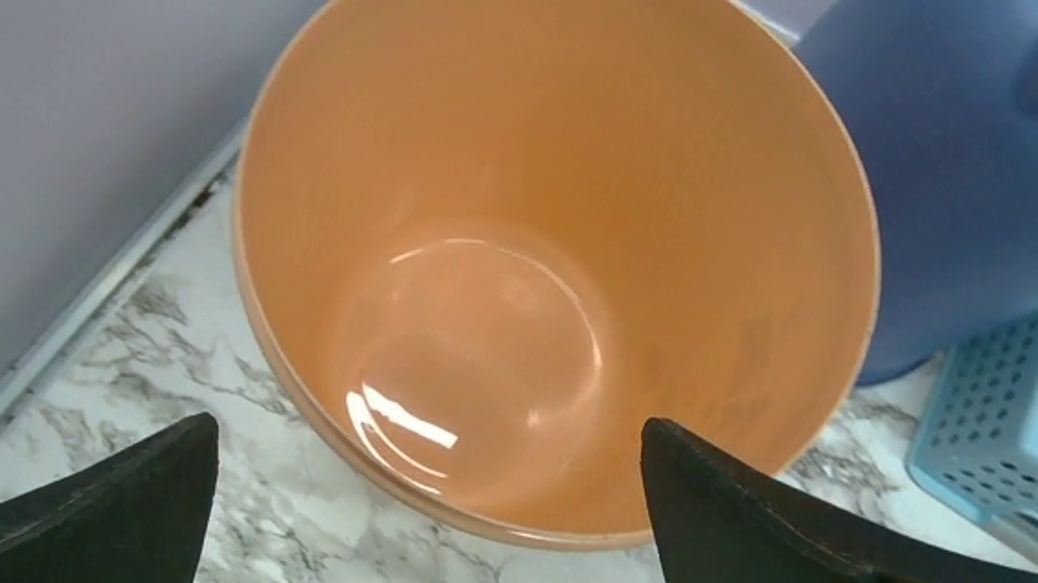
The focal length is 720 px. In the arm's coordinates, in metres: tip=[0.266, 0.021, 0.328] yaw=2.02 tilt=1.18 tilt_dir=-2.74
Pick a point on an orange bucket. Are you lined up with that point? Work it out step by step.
Orange bucket: at (565, 226)
Going straight down, the gripper lands at: (404, 482)
Error right in the picture: about 0.110 m
Error up in the picture: about 0.186 m
Picture right, in the arm's axes = (cos(yaw), sin(yaw)) = (cos(2.02), sin(2.02)) = (-0.434, 0.901)
Picture up, in the arm's axes = (-sin(yaw), cos(yaw)) = (-0.901, -0.434)
Move = error right * picture right + error up * picture up = 0.110 * (-0.434, 0.901) + 0.186 * (-0.901, -0.434) = (-0.215, 0.018) m
Target = tip + move = (0.266, 0.021) + (-0.215, 0.018) = (0.051, 0.039) m
Distance to move = sqrt((-0.215)^2 + 0.018^2) = 0.216 m
Lined up (within 0.02 m)? 0.216 >= 0.02, so no
